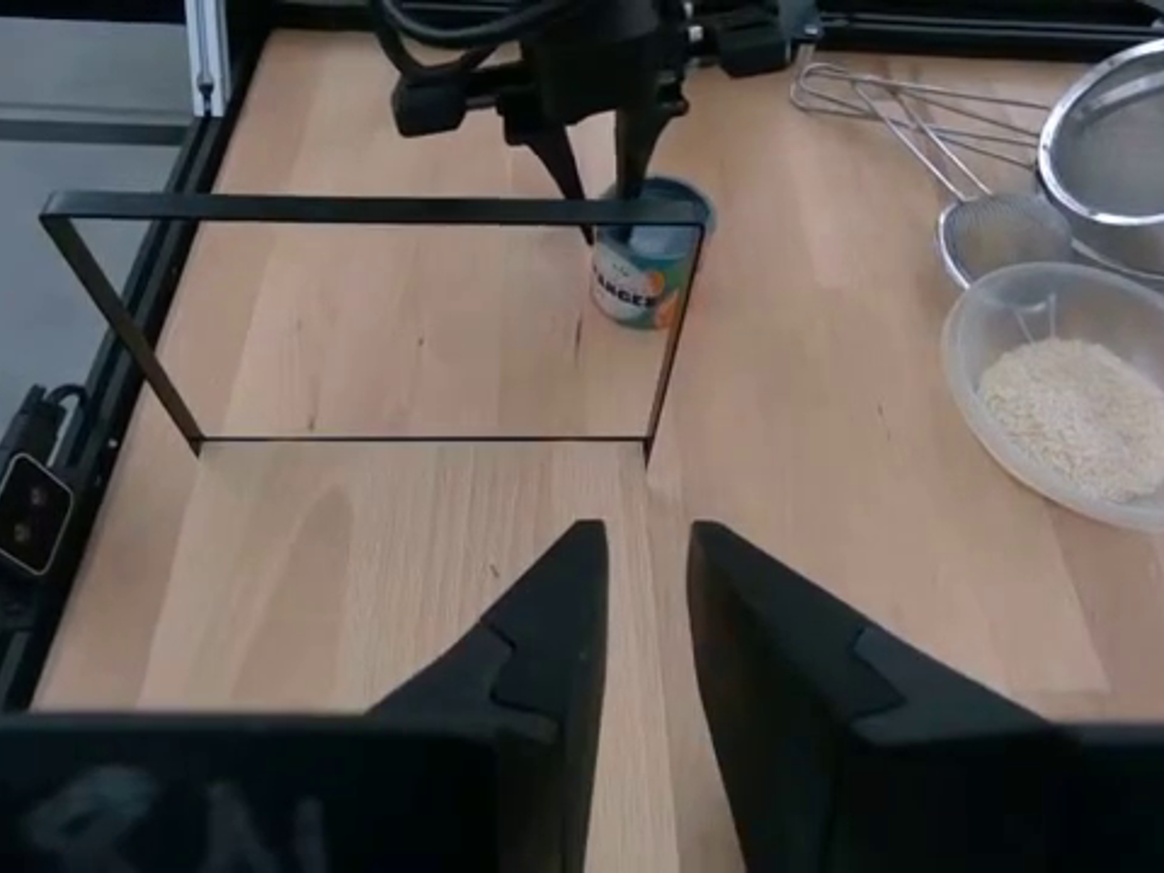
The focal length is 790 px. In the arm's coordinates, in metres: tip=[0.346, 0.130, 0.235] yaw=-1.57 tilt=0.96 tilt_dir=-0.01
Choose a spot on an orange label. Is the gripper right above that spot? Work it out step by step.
Orange label: at (634, 277)
Spot straight below the gripper: (596, 811)
Offset right in the picture ≈ 0.024 m
Offset up in the picture ≈ 0.262 m
Picture right, in the arm's axes = (cos(yaw), sin(yaw)) = (cos(-1.57), sin(-1.57)) = (0.001, -1.000)
Picture up, in the arm's axes = (-sin(yaw), cos(yaw)) = (1.000, 0.001)
Move = offset right × picture right + offset up × picture up = 0.024 × (0.001, -1.000) + 0.262 × (1.000, 0.001) = (0.262, -0.024) m
New position = tip + move = (0.346, 0.130) + (0.262, -0.024) = (0.608, 0.106) m
Distance to move = √(0.262² + (-0.024)²) = 0.263 m
Lined up (within 0.02 m)? 0.263 ≥ 0.02, so no
